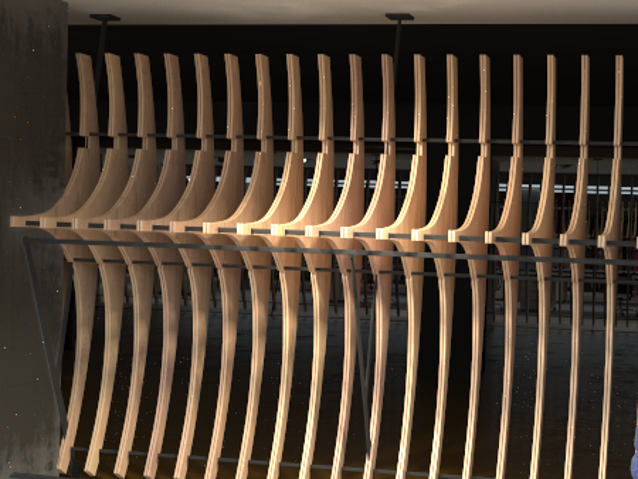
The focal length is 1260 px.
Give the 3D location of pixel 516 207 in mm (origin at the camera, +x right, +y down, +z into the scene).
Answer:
(1081, -175, 6819)

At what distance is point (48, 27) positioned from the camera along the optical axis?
7.18 m

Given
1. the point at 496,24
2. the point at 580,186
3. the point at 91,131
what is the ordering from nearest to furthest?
1. the point at 580,186
2. the point at 91,131
3. the point at 496,24

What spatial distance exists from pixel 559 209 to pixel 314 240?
7006 millimetres

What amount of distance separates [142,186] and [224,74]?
14.2ft

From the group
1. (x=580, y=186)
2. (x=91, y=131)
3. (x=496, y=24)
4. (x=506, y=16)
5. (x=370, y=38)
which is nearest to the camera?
(x=580, y=186)

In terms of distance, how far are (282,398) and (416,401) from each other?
439 cm

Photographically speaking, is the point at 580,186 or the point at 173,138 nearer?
the point at 580,186

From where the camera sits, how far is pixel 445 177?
270 inches

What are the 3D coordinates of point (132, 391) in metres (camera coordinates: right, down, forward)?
(-1.08, 0.89, 7.43)

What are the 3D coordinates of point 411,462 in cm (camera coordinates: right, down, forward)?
(62, 150, 838)

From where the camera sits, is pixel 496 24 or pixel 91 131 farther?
pixel 496 24

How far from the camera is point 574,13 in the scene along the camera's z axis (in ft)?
22.6

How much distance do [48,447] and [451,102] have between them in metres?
3.00

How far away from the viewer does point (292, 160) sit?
7169 mm

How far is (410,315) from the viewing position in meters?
6.96

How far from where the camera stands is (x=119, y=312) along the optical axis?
25.0 ft

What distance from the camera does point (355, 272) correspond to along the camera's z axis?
651cm

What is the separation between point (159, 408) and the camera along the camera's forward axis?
7.36 m

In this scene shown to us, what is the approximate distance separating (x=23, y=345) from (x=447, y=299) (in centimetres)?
232

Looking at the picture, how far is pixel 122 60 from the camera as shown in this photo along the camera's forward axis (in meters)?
10.9

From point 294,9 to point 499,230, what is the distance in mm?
1872

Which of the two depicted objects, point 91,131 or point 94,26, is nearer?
point 91,131
